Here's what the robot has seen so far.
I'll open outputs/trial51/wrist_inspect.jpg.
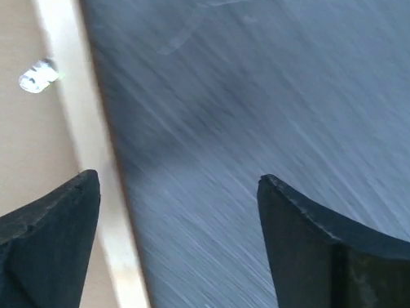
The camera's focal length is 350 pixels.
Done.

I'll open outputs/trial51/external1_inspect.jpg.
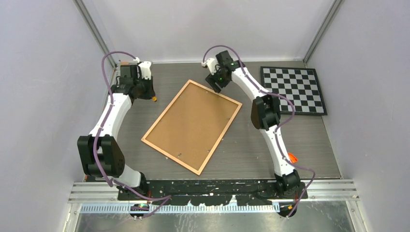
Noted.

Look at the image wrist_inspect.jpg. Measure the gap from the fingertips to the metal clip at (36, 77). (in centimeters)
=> 7.5 cm
